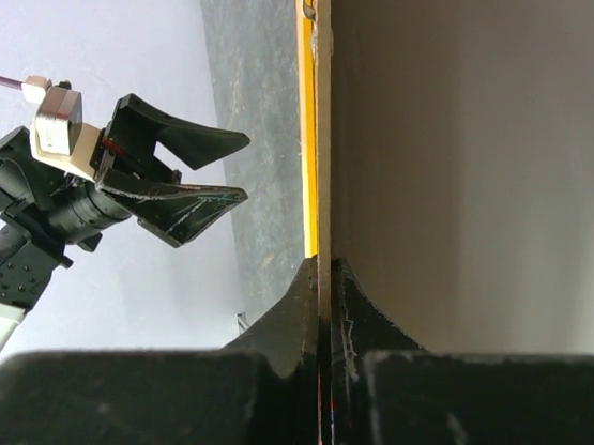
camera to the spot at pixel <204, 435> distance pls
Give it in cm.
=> Approximately 3.1 centimeters.
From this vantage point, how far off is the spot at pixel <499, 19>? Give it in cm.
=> Approximately 18.6 centimeters.
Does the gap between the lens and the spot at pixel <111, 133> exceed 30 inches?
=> No.
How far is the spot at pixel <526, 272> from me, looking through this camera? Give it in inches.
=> Approximately 7.8 inches.
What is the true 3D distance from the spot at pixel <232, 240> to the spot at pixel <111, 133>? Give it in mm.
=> Approximately 580 millimeters.
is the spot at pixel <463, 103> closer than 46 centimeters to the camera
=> Yes.
